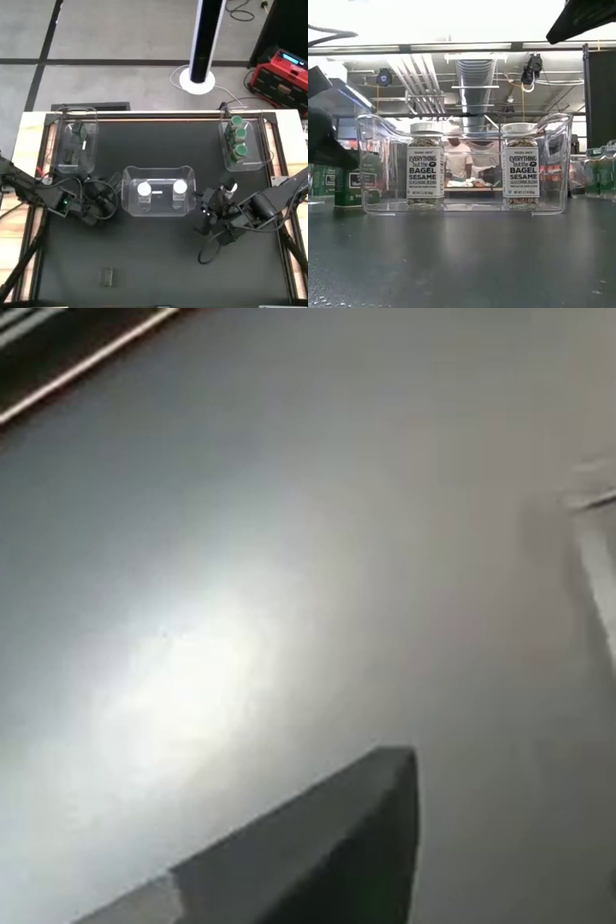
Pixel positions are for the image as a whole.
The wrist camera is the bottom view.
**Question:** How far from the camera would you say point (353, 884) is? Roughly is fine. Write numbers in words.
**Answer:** nine centimetres

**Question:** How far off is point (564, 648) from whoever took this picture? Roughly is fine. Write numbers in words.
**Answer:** twenty-one centimetres

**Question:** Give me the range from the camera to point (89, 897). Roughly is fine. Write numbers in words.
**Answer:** twenty-two centimetres

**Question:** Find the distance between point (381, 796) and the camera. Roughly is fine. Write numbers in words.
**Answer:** nine centimetres

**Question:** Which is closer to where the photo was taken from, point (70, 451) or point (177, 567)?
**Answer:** point (177, 567)

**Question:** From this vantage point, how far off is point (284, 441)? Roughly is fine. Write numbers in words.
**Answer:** thirty centimetres

